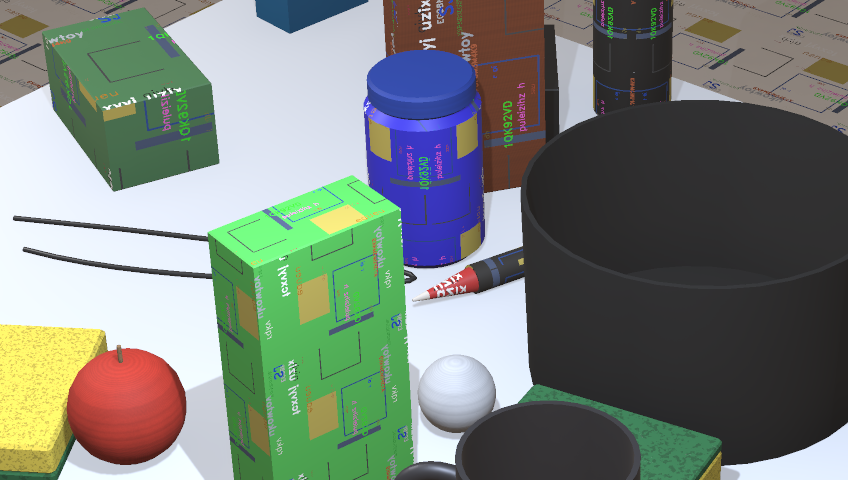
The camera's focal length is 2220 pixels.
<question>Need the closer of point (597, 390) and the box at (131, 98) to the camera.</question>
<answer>point (597, 390)</answer>
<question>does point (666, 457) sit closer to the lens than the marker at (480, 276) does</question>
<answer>yes</answer>
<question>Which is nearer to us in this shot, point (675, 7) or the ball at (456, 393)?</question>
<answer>the ball at (456, 393)</answer>
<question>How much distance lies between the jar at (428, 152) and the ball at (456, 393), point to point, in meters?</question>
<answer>0.179 m</answer>
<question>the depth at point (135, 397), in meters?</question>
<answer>1.172 m</answer>
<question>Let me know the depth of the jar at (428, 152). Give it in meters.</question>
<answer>1.310 m</answer>
